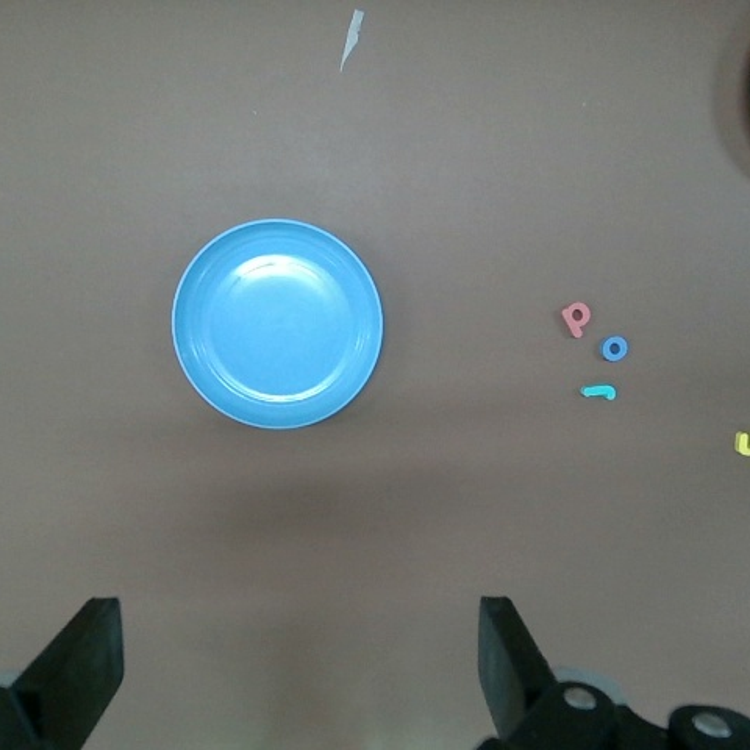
* **the blue plate near (x=280, y=322) depth:** 58.8 cm.
* **horizontal and vertical TCP correction for the blue plate near (x=280, y=322):** 4.9 cm to the left; 8.2 cm up.
